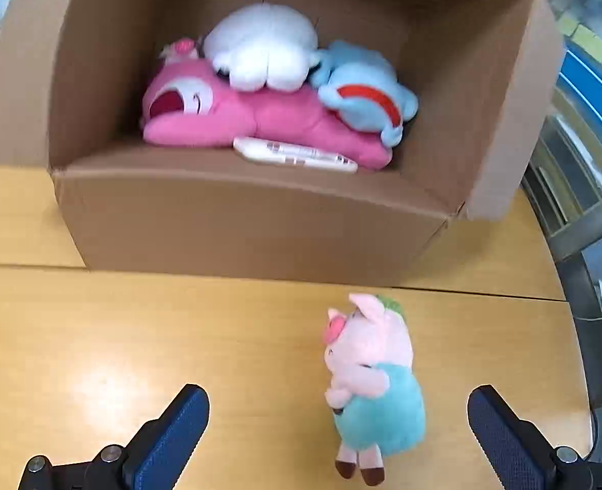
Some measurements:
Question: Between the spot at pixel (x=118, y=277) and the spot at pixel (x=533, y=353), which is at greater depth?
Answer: The spot at pixel (x=533, y=353)

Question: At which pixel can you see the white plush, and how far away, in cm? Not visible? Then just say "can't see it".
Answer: (x=261, y=44), 33.3 centimeters

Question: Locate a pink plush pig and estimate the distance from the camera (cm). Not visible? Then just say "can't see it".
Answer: (x=371, y=381), 27.5 centimeters

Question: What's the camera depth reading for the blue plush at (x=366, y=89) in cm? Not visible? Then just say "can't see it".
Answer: 35.9 centimeters

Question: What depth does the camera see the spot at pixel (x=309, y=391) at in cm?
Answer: 33.9 centimeters

